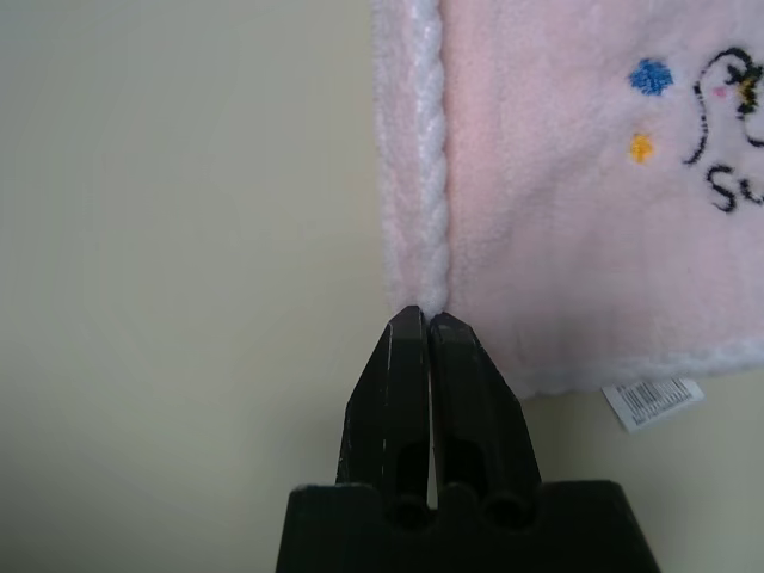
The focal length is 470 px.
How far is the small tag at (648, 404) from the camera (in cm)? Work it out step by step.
Actual span ~ 2.9 cm
Edge pixels: (613, 410), (704, 396)
Span in the image = sqrt((704 - 613)**2 + (410 - 396)**2) = 92 px
Distance = focal length * actual span / span in the image = 470 * 2.9 / 92 = 14.8 cm
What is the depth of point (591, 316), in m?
0.132
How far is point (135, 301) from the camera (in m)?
0.143
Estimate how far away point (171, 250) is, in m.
0.141
